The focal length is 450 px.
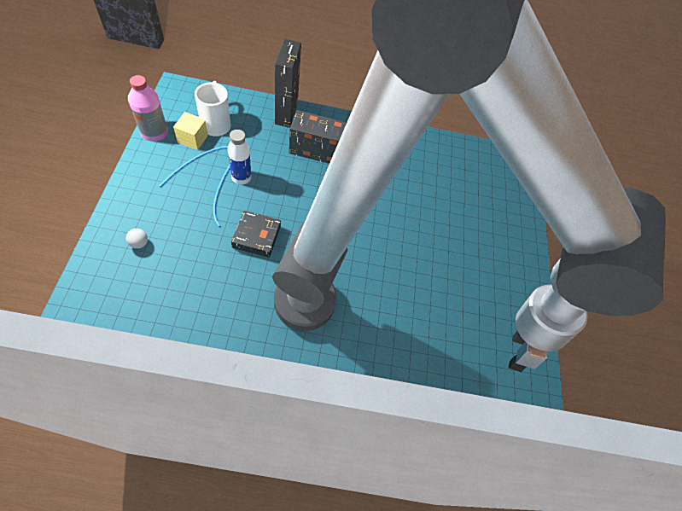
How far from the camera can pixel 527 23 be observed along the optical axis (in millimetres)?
308

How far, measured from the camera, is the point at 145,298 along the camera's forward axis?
86.2cm

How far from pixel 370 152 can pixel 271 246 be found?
53.3cm

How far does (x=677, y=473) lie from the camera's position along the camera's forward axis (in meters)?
0.293

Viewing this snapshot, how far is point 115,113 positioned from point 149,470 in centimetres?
155.5

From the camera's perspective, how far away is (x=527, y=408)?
273mm

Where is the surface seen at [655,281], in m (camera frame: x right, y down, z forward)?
(0.292, 0.024, 0.415)

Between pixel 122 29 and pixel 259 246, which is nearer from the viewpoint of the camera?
pixel 259 246

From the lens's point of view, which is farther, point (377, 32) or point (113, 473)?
point (113, 473)

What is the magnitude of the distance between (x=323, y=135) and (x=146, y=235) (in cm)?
43.4

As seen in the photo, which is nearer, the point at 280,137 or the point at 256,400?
the point at 256,400

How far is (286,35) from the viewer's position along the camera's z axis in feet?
8.185

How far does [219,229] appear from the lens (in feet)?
3.128

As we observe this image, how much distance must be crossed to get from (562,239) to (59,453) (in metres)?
1.607

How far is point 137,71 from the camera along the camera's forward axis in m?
2.223

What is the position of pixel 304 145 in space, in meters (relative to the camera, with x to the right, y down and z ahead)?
(-0.085, -0.255, 1.039)

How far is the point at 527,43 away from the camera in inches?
12.29
